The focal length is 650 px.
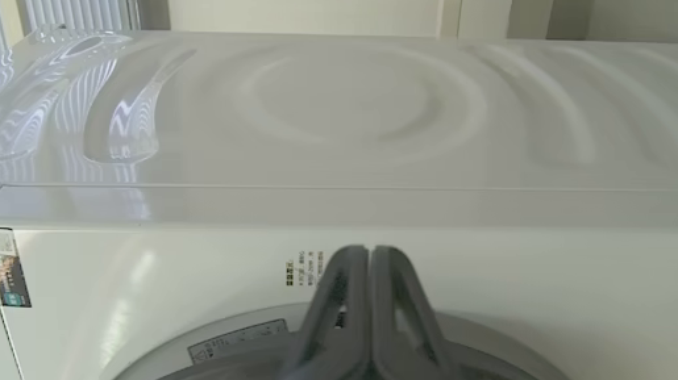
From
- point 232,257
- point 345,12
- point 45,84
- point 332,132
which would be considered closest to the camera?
point 232,257

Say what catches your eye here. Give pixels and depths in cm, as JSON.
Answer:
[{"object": "washing machine", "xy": [564, 133], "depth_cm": 50.9}]

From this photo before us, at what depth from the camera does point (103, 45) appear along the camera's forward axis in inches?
26.85

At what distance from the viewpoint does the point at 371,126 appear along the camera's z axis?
520mm

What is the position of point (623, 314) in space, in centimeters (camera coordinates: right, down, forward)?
(19.6, 8.6, 43.9)

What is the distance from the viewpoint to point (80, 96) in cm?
57.2

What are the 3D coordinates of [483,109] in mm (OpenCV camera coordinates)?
(126, -69, 547)

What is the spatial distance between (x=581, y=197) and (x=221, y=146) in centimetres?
26.3

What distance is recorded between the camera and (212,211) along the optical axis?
0.42 meters

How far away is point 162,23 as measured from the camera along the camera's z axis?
1.15m

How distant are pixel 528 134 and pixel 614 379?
194 mm

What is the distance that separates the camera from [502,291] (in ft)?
1.41

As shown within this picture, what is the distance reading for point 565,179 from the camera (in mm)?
449

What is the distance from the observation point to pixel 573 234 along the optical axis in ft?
1.33

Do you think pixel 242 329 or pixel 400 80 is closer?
pixel 242 329

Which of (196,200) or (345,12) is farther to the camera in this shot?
(345,12)

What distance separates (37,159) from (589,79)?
0.49 metres

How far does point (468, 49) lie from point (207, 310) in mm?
399
